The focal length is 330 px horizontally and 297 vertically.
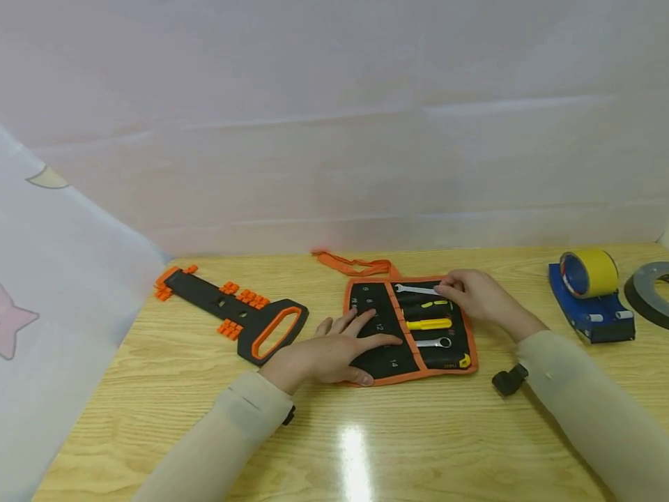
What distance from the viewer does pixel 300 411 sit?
1.554 ft

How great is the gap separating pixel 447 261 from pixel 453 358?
0.208 meters

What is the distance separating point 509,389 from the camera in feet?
1.396

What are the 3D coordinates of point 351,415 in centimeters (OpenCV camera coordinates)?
(2.4, 25.1, 45.7)

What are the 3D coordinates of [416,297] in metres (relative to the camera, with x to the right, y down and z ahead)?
(0.141, 0.089, 0.559)

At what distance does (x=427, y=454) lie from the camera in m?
0.412

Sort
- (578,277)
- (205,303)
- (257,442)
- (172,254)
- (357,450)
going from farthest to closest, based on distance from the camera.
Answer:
(172,254), (205,303), (578,277), (357,450), (257,442)

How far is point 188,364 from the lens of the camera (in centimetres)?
54.9

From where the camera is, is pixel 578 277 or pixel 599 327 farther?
pixel 578 277

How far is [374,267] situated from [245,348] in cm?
26.6

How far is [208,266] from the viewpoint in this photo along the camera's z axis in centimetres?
69.7

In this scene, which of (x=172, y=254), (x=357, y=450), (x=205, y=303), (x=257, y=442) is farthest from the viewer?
(x=172, y=254)

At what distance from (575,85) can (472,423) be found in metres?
0.478

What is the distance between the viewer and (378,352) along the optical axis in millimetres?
516

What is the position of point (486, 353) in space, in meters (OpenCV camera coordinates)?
(0.236, 0.176, 0.494)

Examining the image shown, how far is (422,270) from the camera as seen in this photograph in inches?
23.24

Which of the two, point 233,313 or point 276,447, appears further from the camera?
point 233,313

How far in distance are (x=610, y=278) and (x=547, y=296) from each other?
4.03 inches

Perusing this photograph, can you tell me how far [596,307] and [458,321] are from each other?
0.732 feet

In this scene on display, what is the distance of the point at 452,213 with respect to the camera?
1.806 ft

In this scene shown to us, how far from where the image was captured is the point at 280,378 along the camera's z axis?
0.397 meters

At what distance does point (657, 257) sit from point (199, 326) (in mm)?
826

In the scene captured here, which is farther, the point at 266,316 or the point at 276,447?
the point at 266,316
